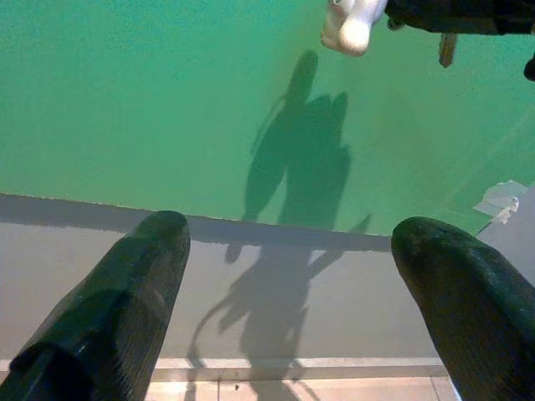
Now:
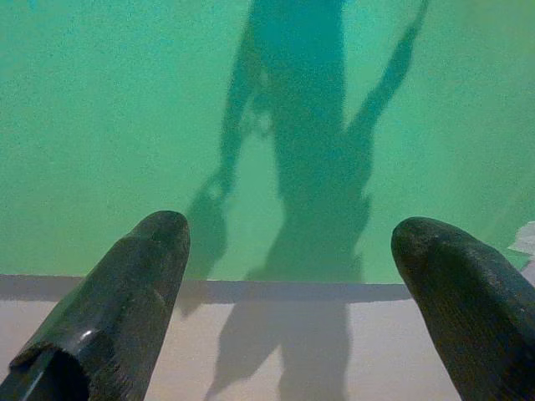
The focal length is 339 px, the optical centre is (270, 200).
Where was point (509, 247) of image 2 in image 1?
[474, 207]
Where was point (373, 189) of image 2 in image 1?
[353, 128]
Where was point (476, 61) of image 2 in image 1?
out of view
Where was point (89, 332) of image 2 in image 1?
on the gripper
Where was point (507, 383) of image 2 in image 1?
on the gripper
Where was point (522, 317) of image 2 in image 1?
on the gripper
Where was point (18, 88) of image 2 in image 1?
out of view
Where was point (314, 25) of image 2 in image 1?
out of view
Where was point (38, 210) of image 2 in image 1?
out of view
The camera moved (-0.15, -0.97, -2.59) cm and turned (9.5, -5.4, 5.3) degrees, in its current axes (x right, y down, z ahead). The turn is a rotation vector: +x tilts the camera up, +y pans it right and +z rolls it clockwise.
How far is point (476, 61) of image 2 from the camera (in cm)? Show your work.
Match in image 1: out of view, so can't triangulate
Depth ~ 23.6 cm
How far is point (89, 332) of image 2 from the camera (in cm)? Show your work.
Match in image 1: it moves with the camera, so can't triangulate
Depth ~ 5.6 cm
